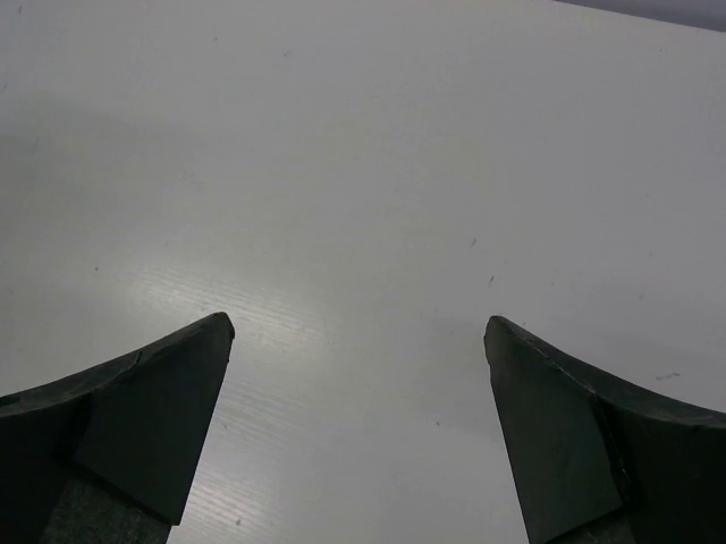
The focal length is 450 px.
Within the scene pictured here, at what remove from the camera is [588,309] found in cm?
35.9

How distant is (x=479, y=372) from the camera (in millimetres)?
347

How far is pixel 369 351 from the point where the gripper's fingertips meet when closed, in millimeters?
213

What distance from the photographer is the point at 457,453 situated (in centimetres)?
32.8

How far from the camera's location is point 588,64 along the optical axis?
439 mm

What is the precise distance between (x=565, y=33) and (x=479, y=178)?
197 mm

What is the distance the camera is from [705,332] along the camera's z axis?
348mm

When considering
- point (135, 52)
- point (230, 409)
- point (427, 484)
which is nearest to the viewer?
point (427, 484)

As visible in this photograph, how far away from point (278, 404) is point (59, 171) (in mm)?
315

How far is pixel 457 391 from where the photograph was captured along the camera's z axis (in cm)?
34.3

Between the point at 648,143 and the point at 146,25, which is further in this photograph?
the point at 146,25

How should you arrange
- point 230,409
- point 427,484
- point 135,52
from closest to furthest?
point 427,484 → point 230,409 → point 135,52

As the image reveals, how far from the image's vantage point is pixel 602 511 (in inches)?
2.89

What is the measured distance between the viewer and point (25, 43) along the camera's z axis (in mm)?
485

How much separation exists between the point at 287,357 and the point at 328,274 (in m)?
0.076

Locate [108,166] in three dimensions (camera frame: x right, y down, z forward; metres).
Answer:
(-0.255, -0.100, 0.427)

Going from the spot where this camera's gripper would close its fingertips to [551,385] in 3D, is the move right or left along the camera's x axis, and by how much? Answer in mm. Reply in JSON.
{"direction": "right", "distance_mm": 43}

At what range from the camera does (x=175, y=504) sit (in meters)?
0.111

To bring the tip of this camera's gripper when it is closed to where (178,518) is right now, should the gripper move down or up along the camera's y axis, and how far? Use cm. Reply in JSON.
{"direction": "down", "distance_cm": 4.6}

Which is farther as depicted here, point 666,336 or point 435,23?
point 435,23

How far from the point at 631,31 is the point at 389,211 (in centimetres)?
31.9

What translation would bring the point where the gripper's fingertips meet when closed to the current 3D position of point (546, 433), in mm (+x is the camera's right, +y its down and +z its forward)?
(43, 17, -53)

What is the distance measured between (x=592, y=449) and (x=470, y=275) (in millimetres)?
302

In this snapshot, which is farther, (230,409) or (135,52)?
(135,52)

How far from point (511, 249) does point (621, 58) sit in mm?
242

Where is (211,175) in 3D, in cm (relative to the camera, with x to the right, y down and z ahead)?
(-15.1, -8.9, 41.8)

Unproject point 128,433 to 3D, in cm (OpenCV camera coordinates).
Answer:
(-5.0, 3.3, 9.0)
